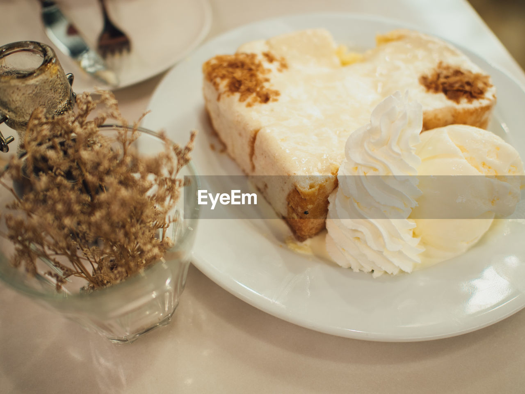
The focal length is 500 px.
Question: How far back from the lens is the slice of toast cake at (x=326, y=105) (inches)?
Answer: 8.4in

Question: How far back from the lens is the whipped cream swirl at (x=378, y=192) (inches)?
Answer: 7.1in

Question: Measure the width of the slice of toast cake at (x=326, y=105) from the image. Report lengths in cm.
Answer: 11.8cm

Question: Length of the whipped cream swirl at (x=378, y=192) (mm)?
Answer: 67mm

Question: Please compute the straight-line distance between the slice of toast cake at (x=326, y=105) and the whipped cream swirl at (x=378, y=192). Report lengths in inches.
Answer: 2.1in

